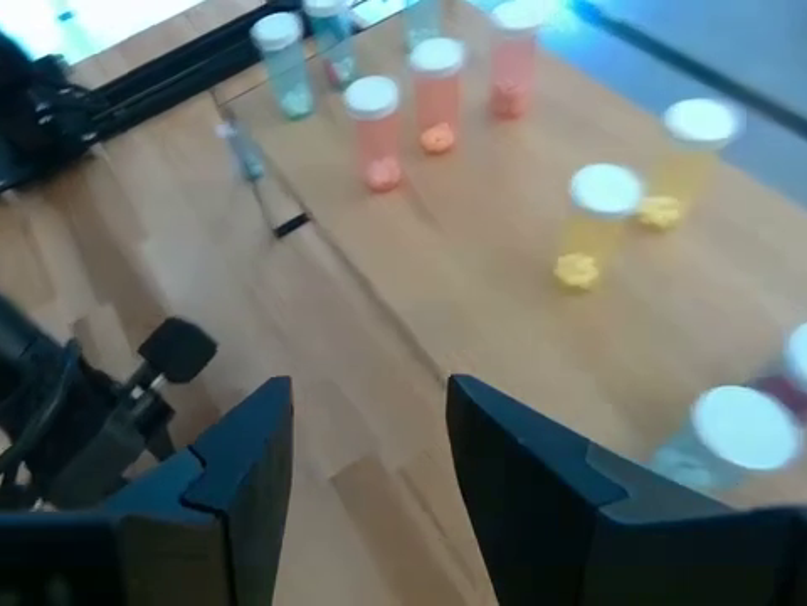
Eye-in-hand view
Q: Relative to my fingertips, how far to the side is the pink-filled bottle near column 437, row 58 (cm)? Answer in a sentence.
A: Relative to the jaws, the side-to-side position of the pink-filled bottle near column 437, row 58 is 4.6cm to the right.
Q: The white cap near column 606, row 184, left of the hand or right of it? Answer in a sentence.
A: To line up with the white cap near column 606, row 184, the gripper must shift right.
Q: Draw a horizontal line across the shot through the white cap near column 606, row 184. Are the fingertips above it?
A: No.
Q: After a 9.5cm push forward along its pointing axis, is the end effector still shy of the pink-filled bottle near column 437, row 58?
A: Yes
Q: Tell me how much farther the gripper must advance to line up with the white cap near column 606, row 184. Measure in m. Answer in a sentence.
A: Ignoring sideways offset, the white cap near column 606, row 184 is ahead of the fingertips along the tool axis by 0.126m.
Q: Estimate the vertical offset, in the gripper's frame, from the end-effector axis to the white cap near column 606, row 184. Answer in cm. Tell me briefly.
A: You'd move 2.4cm up.
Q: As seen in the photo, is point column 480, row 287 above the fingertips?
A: Yes.
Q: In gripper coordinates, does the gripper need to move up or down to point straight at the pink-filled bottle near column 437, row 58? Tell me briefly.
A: You'd move up.
